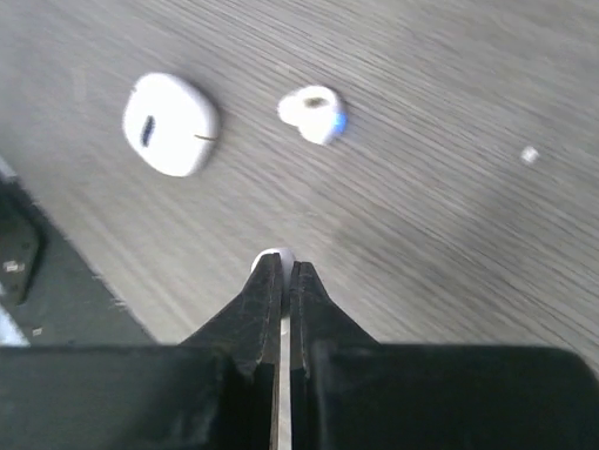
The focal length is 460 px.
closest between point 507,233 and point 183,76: point 507,233
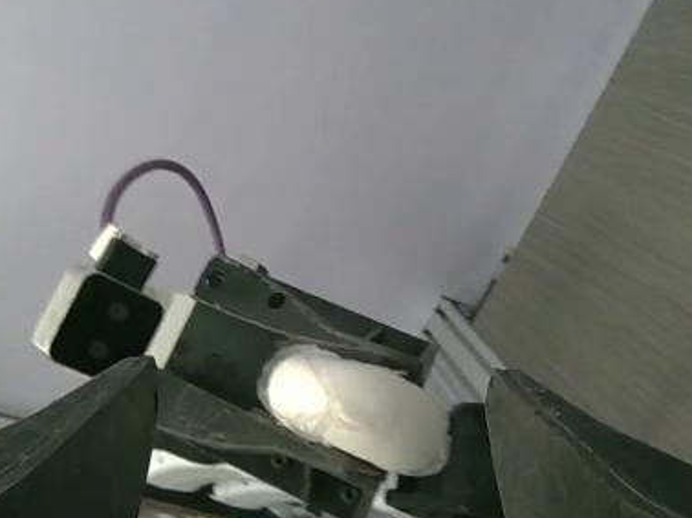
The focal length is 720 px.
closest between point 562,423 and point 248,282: point 562,423
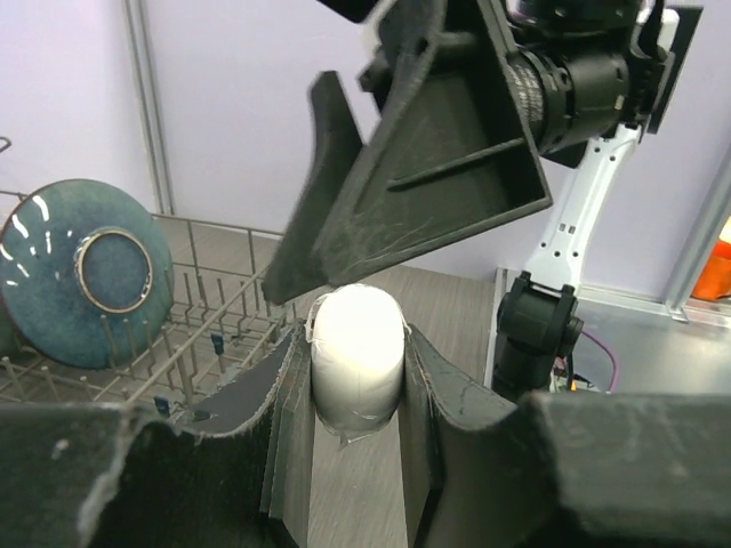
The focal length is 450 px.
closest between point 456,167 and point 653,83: point 456,167
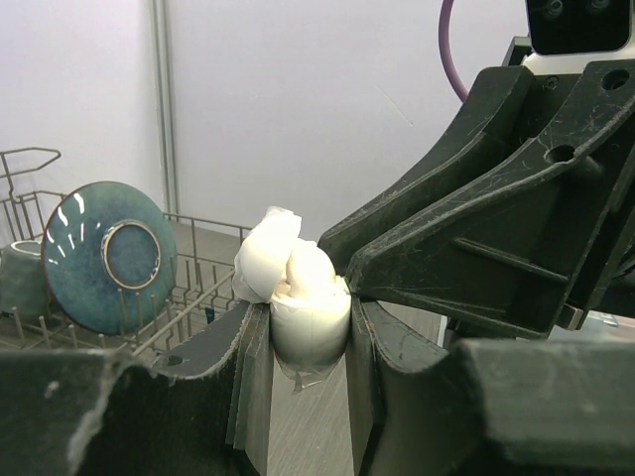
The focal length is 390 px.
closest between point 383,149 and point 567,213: point 567,213
